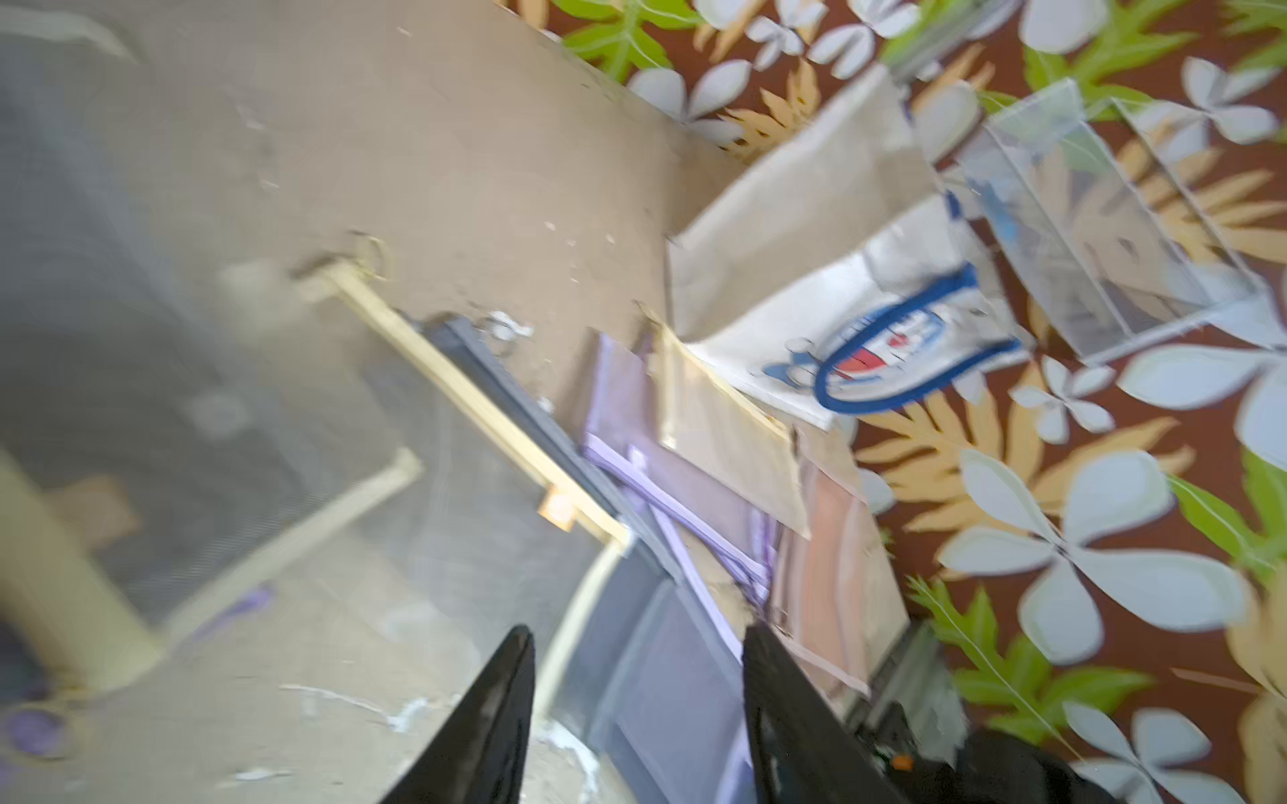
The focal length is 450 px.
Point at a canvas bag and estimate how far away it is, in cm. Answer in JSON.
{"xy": [838, 308], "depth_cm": 39.5}
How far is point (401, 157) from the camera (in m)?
0.301
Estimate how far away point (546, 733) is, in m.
0.248
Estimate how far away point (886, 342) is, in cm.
43.9
